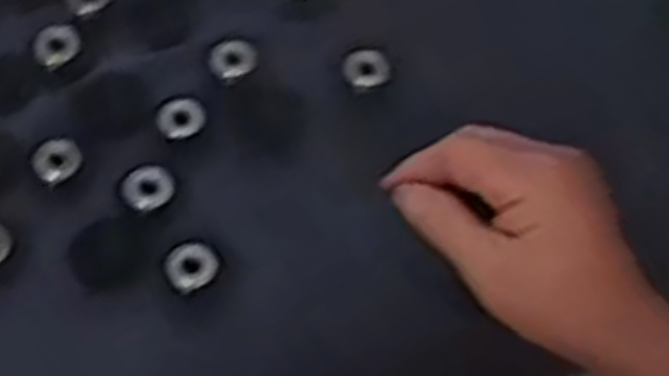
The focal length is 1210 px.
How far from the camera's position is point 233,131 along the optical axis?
574mm

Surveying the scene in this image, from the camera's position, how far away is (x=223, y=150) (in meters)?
0.568

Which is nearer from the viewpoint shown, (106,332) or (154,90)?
(106,332)

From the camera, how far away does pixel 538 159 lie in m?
0.500

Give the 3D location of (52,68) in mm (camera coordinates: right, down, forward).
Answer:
(-135, -58, 572)

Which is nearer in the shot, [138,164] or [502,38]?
[138,164]

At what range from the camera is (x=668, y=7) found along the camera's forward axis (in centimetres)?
66.1

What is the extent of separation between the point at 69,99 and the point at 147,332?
0.122 metres

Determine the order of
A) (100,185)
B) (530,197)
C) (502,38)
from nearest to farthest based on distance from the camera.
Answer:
(530,197) → (100,185) → (502,38)

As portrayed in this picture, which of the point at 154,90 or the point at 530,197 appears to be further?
the point at 154,90

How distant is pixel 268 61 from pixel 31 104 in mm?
114

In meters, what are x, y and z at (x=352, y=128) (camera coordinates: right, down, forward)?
(0.008, -0.027, 0.565)

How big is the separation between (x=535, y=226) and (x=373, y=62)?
5.12 inches

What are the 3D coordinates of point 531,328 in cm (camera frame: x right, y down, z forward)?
(7.9, 5.7, 50.5)

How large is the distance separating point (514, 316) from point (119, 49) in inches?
8.85

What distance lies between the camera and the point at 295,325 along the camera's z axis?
0.526 meters

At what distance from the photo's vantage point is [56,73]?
1.867 ft

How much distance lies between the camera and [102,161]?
0.552 meters

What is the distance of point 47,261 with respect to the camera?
0.517 metres

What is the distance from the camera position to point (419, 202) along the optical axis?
0.522 meters

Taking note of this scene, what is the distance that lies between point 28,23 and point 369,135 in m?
0.180

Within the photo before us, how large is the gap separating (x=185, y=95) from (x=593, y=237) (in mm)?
197

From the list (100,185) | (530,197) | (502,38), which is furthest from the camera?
(502,38)
